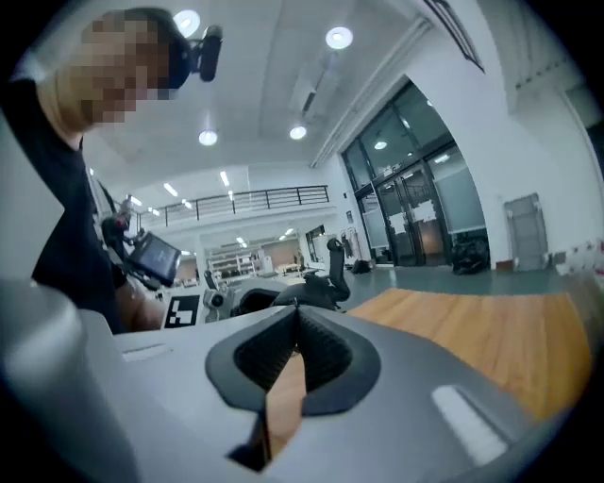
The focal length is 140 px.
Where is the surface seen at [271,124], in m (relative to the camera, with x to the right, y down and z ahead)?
(-0.824, -3.355, 3.610)

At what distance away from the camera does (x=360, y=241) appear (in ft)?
13.916

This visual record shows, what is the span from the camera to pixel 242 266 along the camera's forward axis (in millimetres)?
4574

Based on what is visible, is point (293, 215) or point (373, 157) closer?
point (373, 157)

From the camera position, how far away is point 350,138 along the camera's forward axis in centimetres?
378.9

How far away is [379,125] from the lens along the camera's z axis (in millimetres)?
3001

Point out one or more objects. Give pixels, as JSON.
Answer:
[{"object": "dark case", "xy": [293, 296]}]

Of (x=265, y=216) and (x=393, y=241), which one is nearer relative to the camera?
(x=393, y=241)

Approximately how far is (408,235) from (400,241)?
29.7 centimetres

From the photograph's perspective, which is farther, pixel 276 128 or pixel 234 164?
pixel 234 164

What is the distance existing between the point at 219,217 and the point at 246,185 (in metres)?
1.510

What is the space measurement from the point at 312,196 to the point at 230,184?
116.60 inches

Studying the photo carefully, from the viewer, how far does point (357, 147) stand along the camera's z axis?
3.973 m

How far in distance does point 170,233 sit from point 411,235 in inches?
271.21

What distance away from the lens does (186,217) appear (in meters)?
4.080

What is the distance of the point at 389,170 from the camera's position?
3086 millimetres

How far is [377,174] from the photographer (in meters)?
3.632

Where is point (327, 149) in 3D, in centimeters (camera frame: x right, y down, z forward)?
(96.3, -301.2, 443.7)
